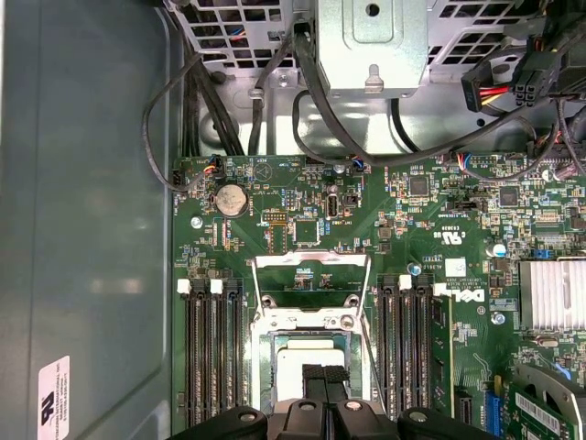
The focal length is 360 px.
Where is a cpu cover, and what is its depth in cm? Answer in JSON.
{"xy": [308, 256], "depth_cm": 23.2}
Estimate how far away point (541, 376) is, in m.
0.18
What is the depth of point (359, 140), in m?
0.25
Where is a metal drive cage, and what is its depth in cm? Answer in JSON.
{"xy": [370, 47], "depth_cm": 15.9}
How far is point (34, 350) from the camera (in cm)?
12.0
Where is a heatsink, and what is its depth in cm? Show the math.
Position in the image: (551, 292)
Opposite edges: (552, 260), (552, 329)
Apparent size = 329 - 260 = 69 px
Real size ~ 4.2 cm
Distance = focal length * real size / apparent size = 360 * 4.2 / 69 = 21.9 cm
